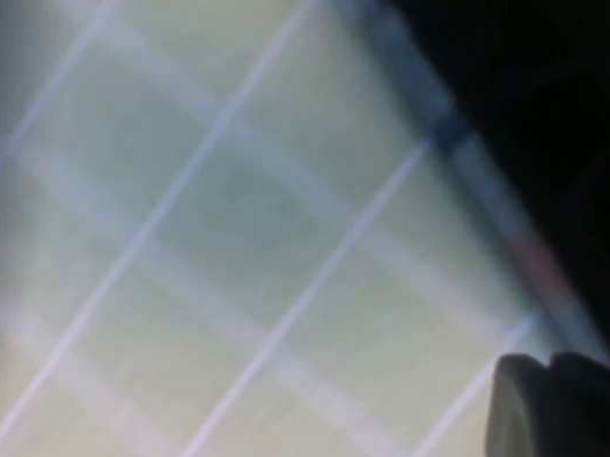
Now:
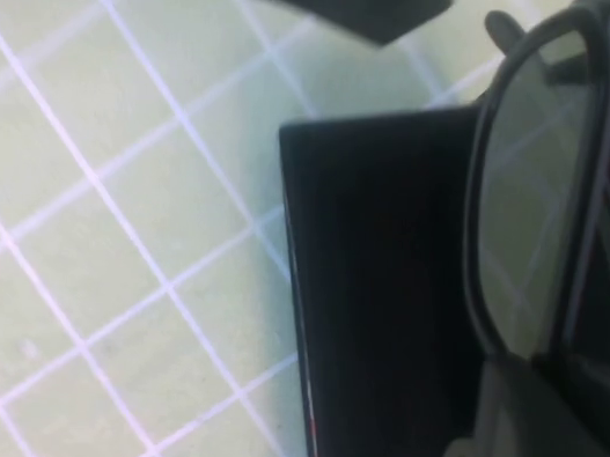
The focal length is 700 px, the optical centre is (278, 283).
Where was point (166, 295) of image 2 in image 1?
[216, 142]
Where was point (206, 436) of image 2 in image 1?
[329, 310]
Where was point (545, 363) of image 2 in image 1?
on the gripper
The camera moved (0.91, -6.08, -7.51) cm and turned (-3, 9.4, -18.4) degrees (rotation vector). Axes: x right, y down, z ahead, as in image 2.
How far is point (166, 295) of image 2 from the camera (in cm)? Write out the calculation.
Same point in image 1: (216, 142)
Lens distortion: small
Without the rotation = (216, 142) rotated by (3, -9.4, 18.4) degrees = (154, 69)
Shift in y = 69 - 295 = -226 px
Pixels from centre = 69 - 283 = -214 px
Depth = (focal length * move down - pixels from centre * move ahead) / shift = (700 * (-6.08) - (-214) * (-7.51)) / (-226) = (-4256 - 1607.14) / (-226) = -5863.14 / (-226) = 25.9 cm
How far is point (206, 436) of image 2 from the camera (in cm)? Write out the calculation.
Same point in image 1: (329, 310)
Lens distortion: small
Without the rotation = (329, 310) rotated by (3, -9.4, 18.4) degrees = (211, 270)
Shift in y = 270 - 436 = -166 px
Pixels from centre = 270 - 283 = -13 px
Depth = (focal length * move down - pixels from centre * move ahead) / shift = (700 * (-6.08) - (-13) * (-7.51)) / (-166) = (-4256 - 97.63) / (-166) = -4353.63 / (-166) = 26.2 cm
